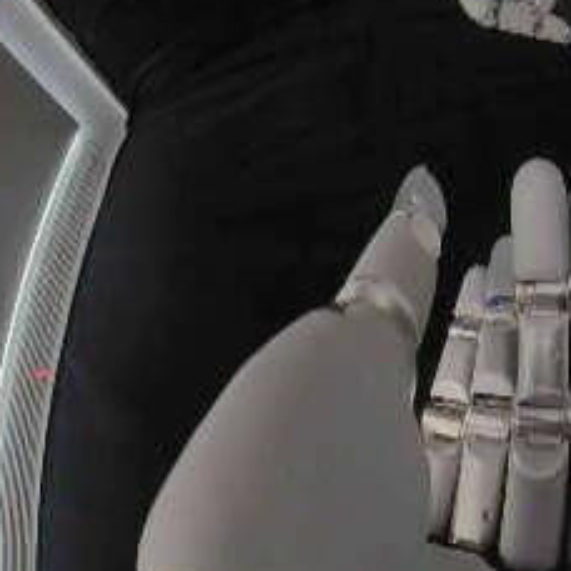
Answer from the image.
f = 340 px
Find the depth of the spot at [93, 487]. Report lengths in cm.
Approximately 90.8 cm.
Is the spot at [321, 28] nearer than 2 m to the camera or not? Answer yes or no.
Yes
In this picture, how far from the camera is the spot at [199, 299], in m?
0.940 m.
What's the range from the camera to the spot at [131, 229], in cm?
Looks like 126.5 cm.
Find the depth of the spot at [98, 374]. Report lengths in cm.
It's about 106.1 cm away.
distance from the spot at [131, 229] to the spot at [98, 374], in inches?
Estimated: 17.2 in.
